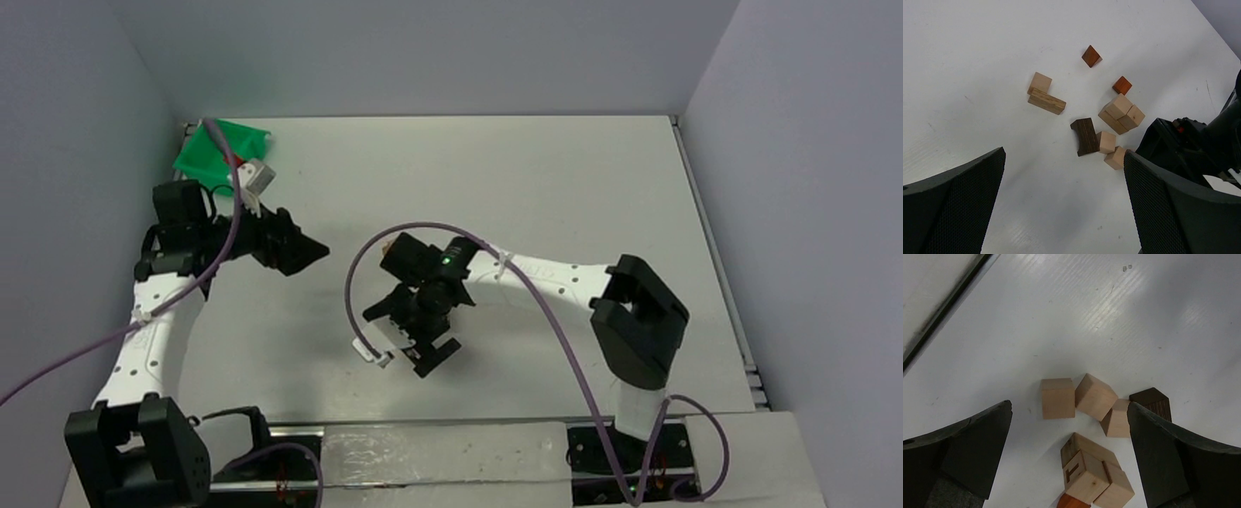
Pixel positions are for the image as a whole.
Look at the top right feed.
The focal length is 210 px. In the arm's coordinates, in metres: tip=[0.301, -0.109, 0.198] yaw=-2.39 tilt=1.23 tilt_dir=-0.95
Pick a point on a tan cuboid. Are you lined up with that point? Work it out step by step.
Tan cuboid: at (1046, 101)
Going straight down, the gripper lands at: (1025, 176)
Offset right in the image ≈ 0.021 m
Offset up in the image ≈ 0.118 m
Image right, in the arm's axes = (cos(yaw), sin(yaw)) = (cos(-2.39), sin(-2.39)) = (-0.731, -0.683)
Image up, in the arm's axes = (-sin(yaw), cos(yaw)) = (0.683, -0.731)
Move = offset right · image right + offset up · image up = 0.021 · (-0.731, -0.683) + 0.118 · (0.683, -0.731) = (0.065, -0.101) m
New position = tip + move = (0.301, -0.109) + (0.065, -0.101) = (0.366, -0.210) m
Length of the move = √(0.065² + (-0.101)²) = 0.120 m
Lined up (within 0.02 m)? 0.120 ≥ 0.02, so no
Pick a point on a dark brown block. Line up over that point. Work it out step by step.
Dark brown block: at (1084, 137)
Going straight down, the gripper lands at: (1025, 176)
Offset right in the image ≈ 0.090 m
Offset up in the image ≈ 0.067 m
Image right, in the arm's axes = (cos(yaw), sin(yaw)) = (cos(-2.39), sin(-2.39)) = (-0.731, -0.683)
Image up, in the arm's axes = (-sin(yaw), cos(yaw)) = (0.683, -0.731)
Move = offset right · image right + offset up · image up = 0.090 · (-0.731, -0.683) + 0.067 · (0.683, -0.731) = (-0.020, -0.110) m
New position = tip + move = (0.301, -0.109) + (-0.020, -0.110) = (0.281, -0.219) m
Length of the move = √((-0.020)² + (-0.110)²) = 0.112 m
Lined up before the move (within 0.02 m)? 0.112 ≥ 0.02, so no
